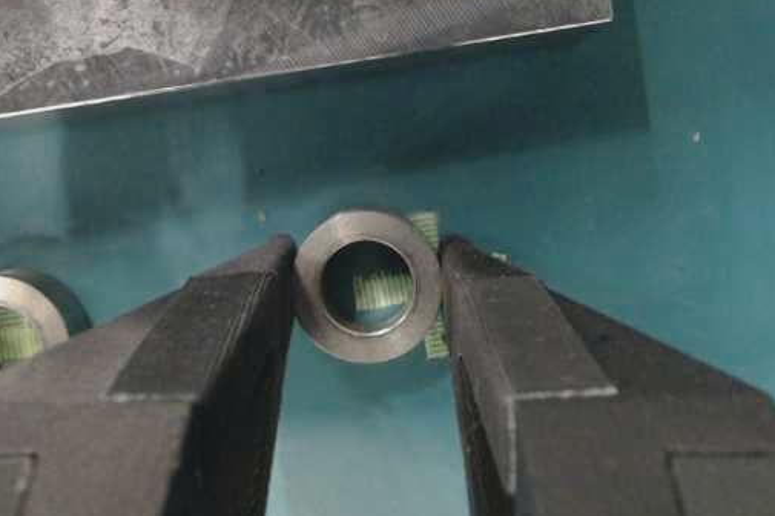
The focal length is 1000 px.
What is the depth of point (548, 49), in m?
0.17
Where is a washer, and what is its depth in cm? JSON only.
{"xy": [349, 344], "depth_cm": 16.9}
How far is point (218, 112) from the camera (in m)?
0.17
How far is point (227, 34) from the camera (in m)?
0.14
